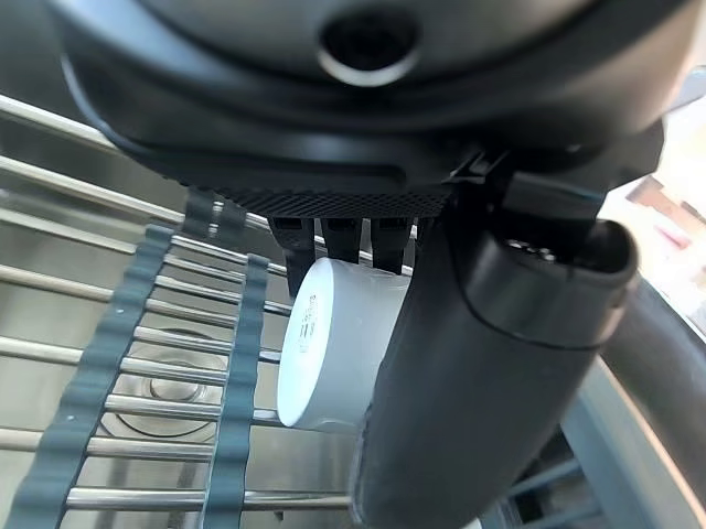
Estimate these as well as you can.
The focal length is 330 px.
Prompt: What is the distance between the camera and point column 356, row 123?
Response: 5.1 cm

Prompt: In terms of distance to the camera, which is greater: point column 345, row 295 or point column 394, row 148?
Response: point column 345, row 295

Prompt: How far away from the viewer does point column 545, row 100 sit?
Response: 4.6 cm

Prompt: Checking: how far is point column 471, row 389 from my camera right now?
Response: 6.1 cm

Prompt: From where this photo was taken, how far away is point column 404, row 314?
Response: 6.9 cm

